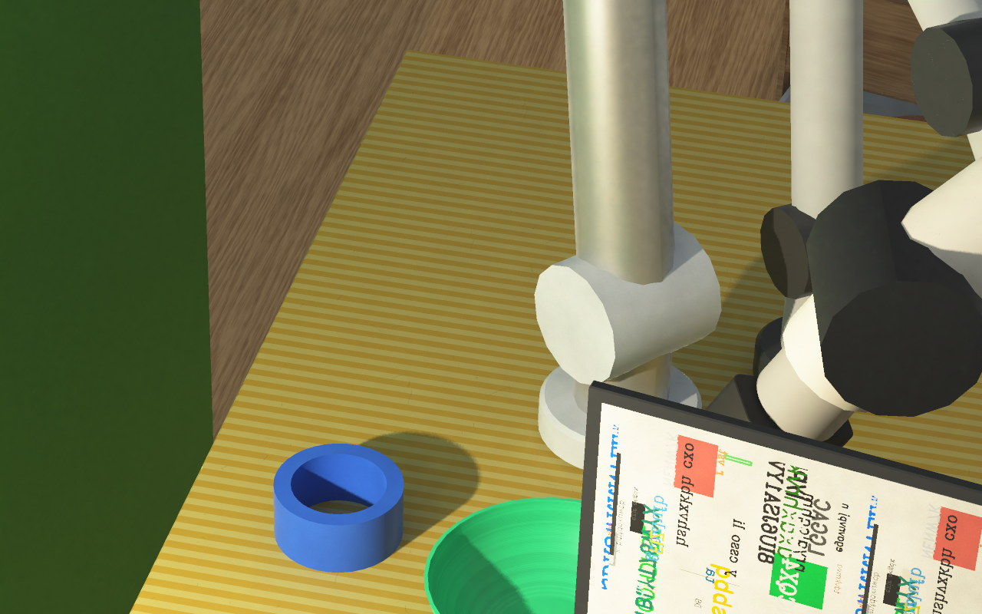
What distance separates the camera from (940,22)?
6.559 feet

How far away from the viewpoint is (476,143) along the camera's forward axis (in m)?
2.764

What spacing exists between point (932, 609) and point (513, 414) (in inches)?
30.60

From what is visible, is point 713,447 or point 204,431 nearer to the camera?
point 713,447

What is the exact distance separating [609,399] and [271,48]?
8.806ft

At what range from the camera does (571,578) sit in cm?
222.6

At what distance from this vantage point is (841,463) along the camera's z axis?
1.647 metres

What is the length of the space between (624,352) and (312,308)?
37.4 cm

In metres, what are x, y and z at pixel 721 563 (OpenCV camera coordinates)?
(0.139, 0.155, 1.722)

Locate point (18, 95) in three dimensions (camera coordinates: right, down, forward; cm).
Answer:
(-40.4, -18.1, 243.3)

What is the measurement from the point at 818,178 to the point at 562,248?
1.162 ft

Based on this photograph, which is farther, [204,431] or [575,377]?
[204,431]

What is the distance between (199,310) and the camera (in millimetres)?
3126

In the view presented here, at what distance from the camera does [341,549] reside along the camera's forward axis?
87.57 inches

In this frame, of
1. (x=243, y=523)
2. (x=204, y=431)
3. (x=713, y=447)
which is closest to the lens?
(x=713, y=447)

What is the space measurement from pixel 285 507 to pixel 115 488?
719 millimetres

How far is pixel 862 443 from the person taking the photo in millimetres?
2395

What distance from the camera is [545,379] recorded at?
7.874 feet

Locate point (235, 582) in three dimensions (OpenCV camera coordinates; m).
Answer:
(-0.199, 0.215, 2.224)

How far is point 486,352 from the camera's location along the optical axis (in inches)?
97.75

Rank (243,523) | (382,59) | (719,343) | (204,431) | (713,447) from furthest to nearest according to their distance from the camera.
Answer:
(382,59) > (204,431) > (719,343) > (243,523) > (713,447)

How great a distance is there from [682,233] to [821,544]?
0.666 m
